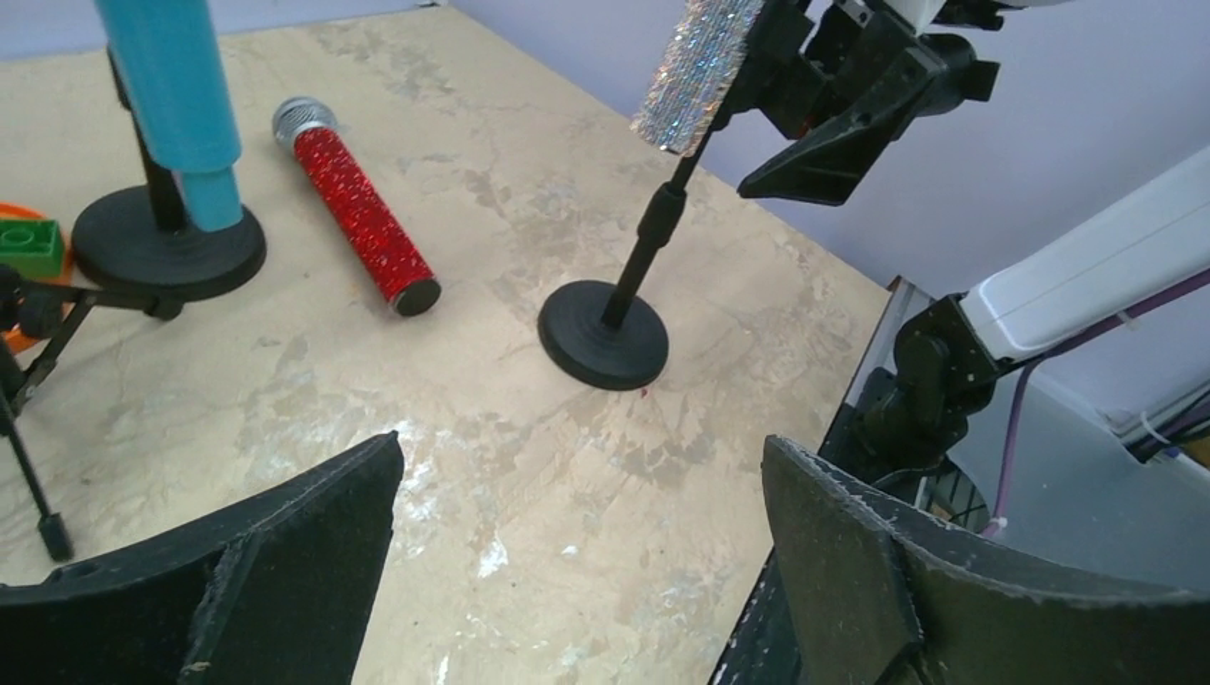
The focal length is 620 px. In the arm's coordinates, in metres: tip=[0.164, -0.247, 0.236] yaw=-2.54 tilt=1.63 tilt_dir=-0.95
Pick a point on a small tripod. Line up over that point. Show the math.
Small tripod: pixel (32, 300)
Going straight down, the gripper lands: below the picture
Error right in the picture ≈ -0.223 m
Error up in the picture ≈ 0.124 m
Picture right, in the arm's axes = (cos(yaw), sin(yaw)) = (cos(-2.54), sin(-2.54)) = (-0.824, -0.566)
Picture up, in the arm's axes = (-sin(yaw), cos(yaw)) = (0.566, -0.824)
Move = error right × picture right + error up × picture up = -0.223 × (-0.824, -0.566) + 0.124 × (0.566, -0.824) = (0.254, 0.024) m
New position = tip + move = (0.164, -0.247) + (0.254, 0.024) = (0.418, -0.223) m
Distance to move = √(0.254² + 0.024²) = 0.255 m
Lined up already (within 0.02 m)? 0.255 ≥ 0.02, so no
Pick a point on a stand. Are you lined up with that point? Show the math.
Stand: pixel (144, 253)
Going straight down, the gripper lands: below the picture
Error right in the picture ≈ -0.244 m
Error up in the picture ≈ 0.237 m
Picture right, in the arm's axes = (cos(yaw), sin(yaw)) = (cos(-2.54), sin(-2.54)) = (-0.824, -0.566)
Picture up, in the arm's axes = (-sin(yaw), cos(yaw)) = (0.566, -0.824)
Move = error right × picture right + error up × picture up = -0.244 × (-0.824, -0.566) + 0.237 × (0.566, -0.824) = (0.335, -0.057) m
New position = tip + move = (0.164, -0.247) + (0.335, -0.057) = (0.499, -0.304) m
Distance to move = √(0.335² + (-0.057)²) = 0.340 m
Lined up (within 0.02 m)? 0.340 ≥ 0.02, so no
